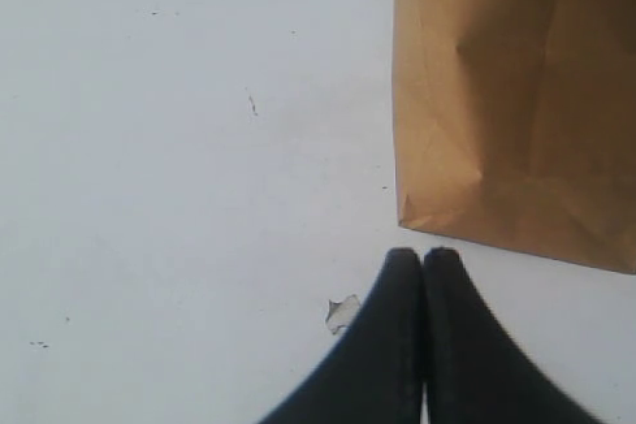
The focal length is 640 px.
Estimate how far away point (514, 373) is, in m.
0.077
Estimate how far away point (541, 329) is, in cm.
32.0
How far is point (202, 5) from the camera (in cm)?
66.0
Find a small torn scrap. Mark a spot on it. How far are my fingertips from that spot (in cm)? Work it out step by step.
Where the fingertips would meet: at (420, 295), depth ≈ 12.0 cm
Small torn scrap: at (342, 312), depth ≈ 31.9 cm
Forward = object depth - fingertip depth = 31.9 - 12.0 = 19.9 cm
Right of the fingertips ≈ -3.6 cm
Down from the fingertips ≈ 6.2 cm
Distance = √(forward² + right² + down²) = √(19.9² + (-3.6)² + 6.2²) = 21.2 cm
